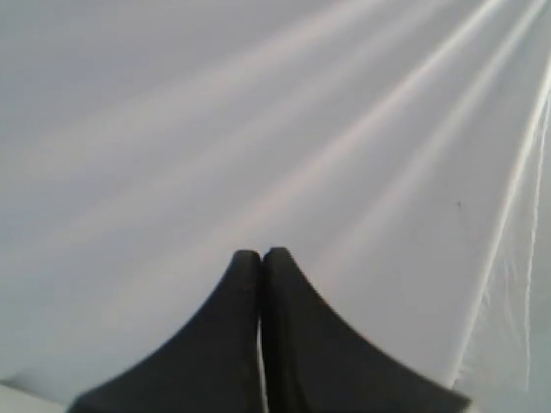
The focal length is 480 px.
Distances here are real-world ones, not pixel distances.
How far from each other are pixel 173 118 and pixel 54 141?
0.167 meters

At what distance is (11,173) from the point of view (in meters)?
0.665

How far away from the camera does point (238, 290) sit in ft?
0.332

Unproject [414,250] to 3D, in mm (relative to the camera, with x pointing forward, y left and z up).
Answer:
(770, -214, -67)

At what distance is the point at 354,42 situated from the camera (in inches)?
28.64

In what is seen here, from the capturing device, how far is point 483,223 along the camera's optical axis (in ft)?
2.580

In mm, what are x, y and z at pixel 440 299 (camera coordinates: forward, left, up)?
(778, -255, -143)

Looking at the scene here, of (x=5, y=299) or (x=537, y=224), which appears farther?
(x=537, y=224)

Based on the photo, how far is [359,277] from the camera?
757 millimetres

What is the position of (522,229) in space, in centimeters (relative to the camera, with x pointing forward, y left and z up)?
(81.7, -40.1, -3.6)

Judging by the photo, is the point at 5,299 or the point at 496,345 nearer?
the point at 5,299

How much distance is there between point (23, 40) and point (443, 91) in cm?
62.1

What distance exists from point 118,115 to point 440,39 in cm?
50.0

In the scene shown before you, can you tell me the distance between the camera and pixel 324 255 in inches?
29.42

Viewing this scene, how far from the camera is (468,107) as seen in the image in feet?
2.520

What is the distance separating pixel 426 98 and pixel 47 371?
0.683 meters

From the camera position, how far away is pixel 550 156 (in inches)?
31.91

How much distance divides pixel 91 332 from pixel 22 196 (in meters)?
0.215

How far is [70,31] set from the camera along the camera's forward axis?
2.170 ft

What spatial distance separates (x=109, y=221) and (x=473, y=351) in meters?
0.608
